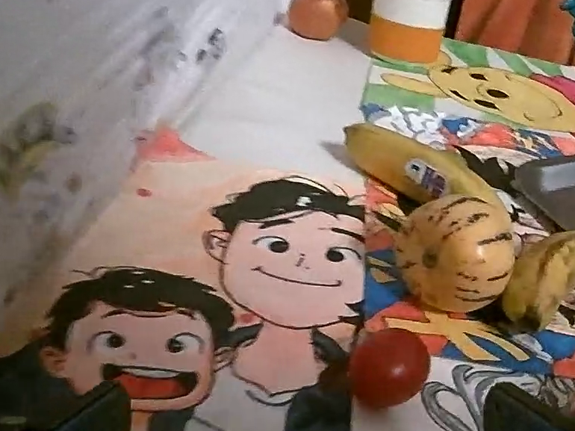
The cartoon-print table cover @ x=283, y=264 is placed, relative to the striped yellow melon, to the left in this shot.
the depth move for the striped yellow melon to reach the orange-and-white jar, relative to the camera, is farther
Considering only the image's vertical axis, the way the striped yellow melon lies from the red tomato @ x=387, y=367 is up.
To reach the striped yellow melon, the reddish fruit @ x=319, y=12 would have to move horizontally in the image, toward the right.
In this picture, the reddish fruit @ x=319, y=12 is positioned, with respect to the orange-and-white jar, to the left.
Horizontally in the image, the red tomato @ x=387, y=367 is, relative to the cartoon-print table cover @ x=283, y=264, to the right.
